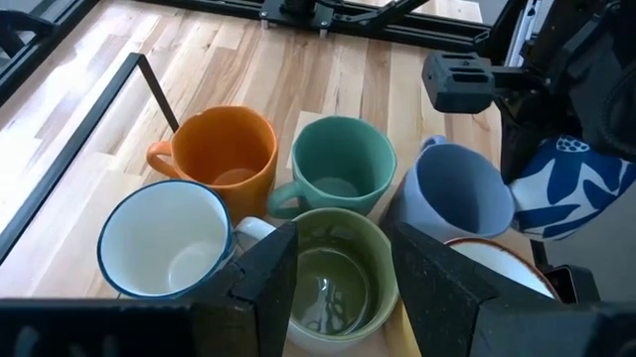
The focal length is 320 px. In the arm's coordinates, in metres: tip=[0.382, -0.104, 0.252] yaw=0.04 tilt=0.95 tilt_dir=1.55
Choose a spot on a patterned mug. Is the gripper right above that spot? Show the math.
Patterned mug: pixel (574, 179)
Spot straight below the gripper: (311, 344)
Offset right in the picture ≈ 0.179 m
Offset up in the picture ≈ 0.084 m
Picture right, in the arm's axes = (cos(yaw), sin(yaw)) = (cos(0.04), sin(0.04)) = (0.999, 0.040)
Picture up, in the arm's axes = (-sin(yaw), cos(yaw)) = (-0.040, 0.999)
Move = offset right × picture right + offset up × picture up = 0.179 × (0.999, 0.040) + 0.084 × (-0.040, 0.999) = (0.175, 0.091) m
New position = tip + move = (0.382, -0.104) + (0.175, 0.091) = (0.557, -0.013) m
Distance to move = √(0.175² + 0.091²) = 0.197 m
Lined up (within 0.02 m)? 0.197 ≥ 0.02, so no
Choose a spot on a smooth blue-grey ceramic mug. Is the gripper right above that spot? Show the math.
Smooth blue-grey ceramic mug: pixel (451, 199)
Spot straight below the gripper: (311, 344)
Offset right in the picture ≈ 0.131 m
Offset up in the picture ≈ 0.117 m
Picture right, in the arm's axes = (cos(yaw), sin(yaw)) = (cos(0.04), sin(0.04)) = (0.999, 0.040)
Picture up, in the arm's axes = (-sin(yaw), cos(yaw)) = (-0.040, 0.999)
Move = offset right × picture right + offset up × picture up = 0.131 × (0.999, 0.040) + 0.117 × (-0.040, 0.999) = (0.126, 0.122) m
New position = tip + move = (0.382, -0.104) + (0.126, 0.122) = (0.508, 0.018) m
Distance to move = √(0.126² + 0.122²) = 0.175 m
Lined up (within 0.02 m)? 0.175 ≥ 0.02, so no
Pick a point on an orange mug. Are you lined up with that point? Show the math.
Orange mug: pixel (222, 148)
Spot straight below the gripper: (311, 344)
Offset right in the picture ≈ -0.095 m
Offset up in the picture ≈ 0.156 m
Picture right, in the arm's axes = (cos(yaw), sin(yaw)) = (cos(0.04), sin(0.04)) = (0.999, 0.040)
Picture up, in the arm's axes = (-sin(yaw), cos(yaw)) = (-0.040, 0.999)
Move = offset right × picture right + offset up × picture up = -0.095 × (0.999, 0.040) + 0.156 × (-0.040, 0.999) = (-0.101, 0.152) m
New position = tip + move = (0.382, -0.104) + (-0.101, 0.152) = (0.281, 0.048) m
Distance to move = √((-0.101)² + 0.152²) = 0.182 m
Lined up (within 0.02 m)? 0.182 ≥ 0.02, so no
